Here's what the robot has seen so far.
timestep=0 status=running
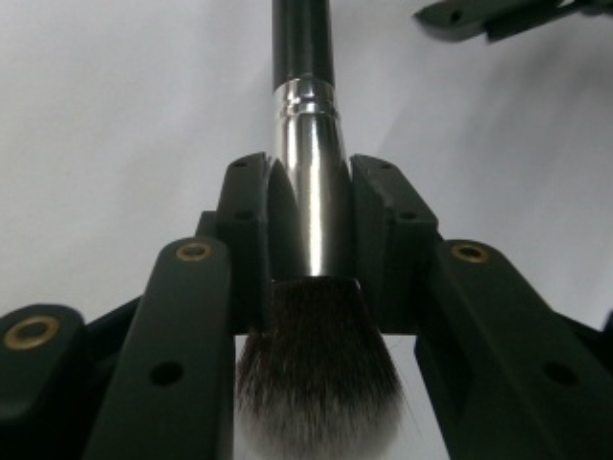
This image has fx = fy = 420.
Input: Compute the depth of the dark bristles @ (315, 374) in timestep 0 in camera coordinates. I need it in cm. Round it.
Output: about 8cm
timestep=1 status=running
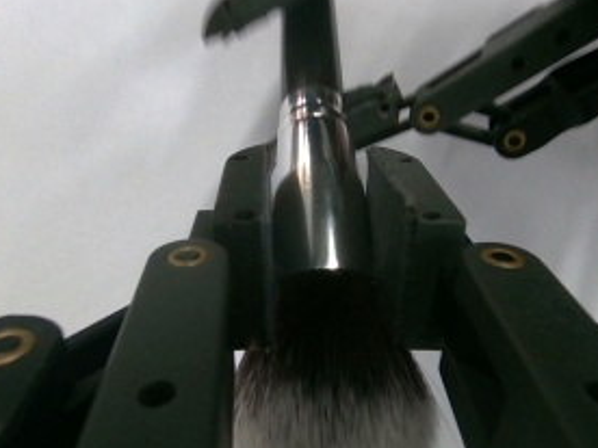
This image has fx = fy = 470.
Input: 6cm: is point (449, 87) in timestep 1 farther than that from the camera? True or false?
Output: true
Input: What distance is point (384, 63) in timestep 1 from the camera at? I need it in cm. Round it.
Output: about 22cm
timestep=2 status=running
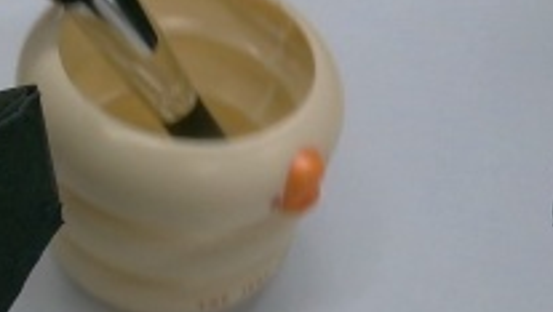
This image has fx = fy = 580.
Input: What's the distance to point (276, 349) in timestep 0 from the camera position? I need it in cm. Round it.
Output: about 8cm
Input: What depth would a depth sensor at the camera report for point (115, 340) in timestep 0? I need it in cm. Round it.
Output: about 7cm
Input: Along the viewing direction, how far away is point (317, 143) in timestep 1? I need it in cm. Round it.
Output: about 10cm
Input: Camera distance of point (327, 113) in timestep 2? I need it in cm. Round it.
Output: about 18cm
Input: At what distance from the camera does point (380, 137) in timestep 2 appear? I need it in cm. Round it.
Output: about 31cm
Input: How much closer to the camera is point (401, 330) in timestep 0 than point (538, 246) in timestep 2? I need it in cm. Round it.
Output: 20cm
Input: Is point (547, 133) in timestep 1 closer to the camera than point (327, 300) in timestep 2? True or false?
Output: true
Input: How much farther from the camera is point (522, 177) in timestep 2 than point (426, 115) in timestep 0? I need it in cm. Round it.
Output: 12cm
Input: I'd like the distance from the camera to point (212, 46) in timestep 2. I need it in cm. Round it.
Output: about 22cm
